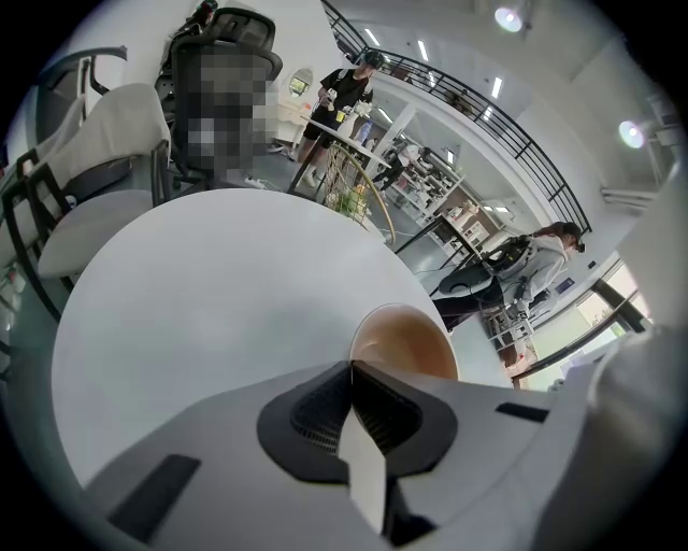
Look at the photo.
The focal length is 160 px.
closer one? the spot at (423,363) / the spot at (402,211)
A) the spot at (423,363)
B) the spot at (402,211)
A
What's the camera's distance to the bowl @ (403,342)?
A) 0.05 m
B) 0.09 m
C) 0.15 m
D) 0.03 m
C
What's the spatial distance between the spot at (296,352) and the bowl @ (403,342)?
A) 0.03 m
B) 0.10 m
C) 0.07 m
D) 0.05 m
B
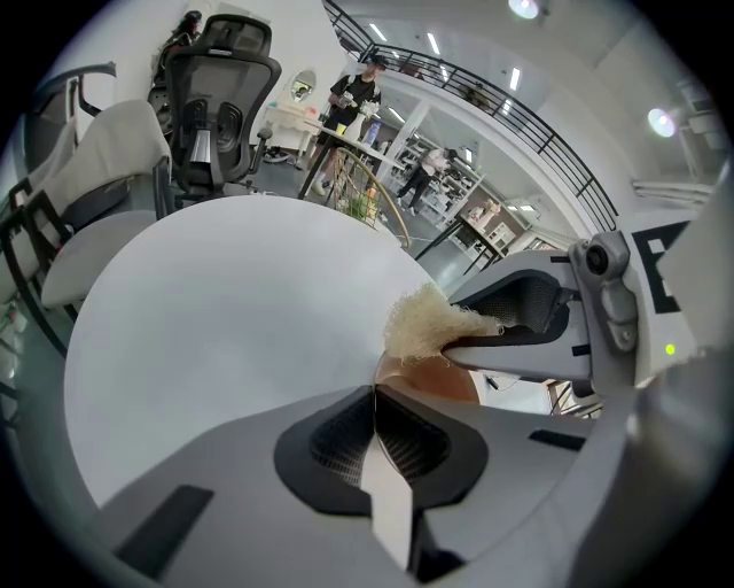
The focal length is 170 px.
closer one? the spot at (237,377) / the spot at (451,190)
A) the spot at (237,377)
B) the spot at (451,190)
A
What's the camera's distance to the round white table @ (219,311)?
A) 0.12 m
B) 0.04 m
C) 0.07 m
D) 0.20 m
A
What's the spatial distance between the round white table @ (219,311) and the spot at (451,190)?
A) 6.99 m
B) 2.79 m
C) 1.76 m
D) 4.42 m
D
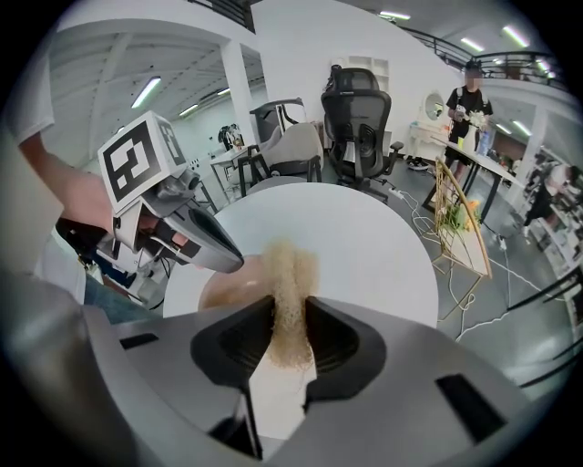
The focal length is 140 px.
closer one? the bowl @ (235,285) / the scrubber @ (290,302)
A) the bowl
B) the scrubber
B
What's the camera's distance to the spot at (257,180)?
A) 1.02 m
B) 0.64 m
A
What's the spatial distance between the scrubber @ (290,302) and the bowl @ (235,285)?
A) 0.06 m
B) 0.12 m
C) 0.08 m
B
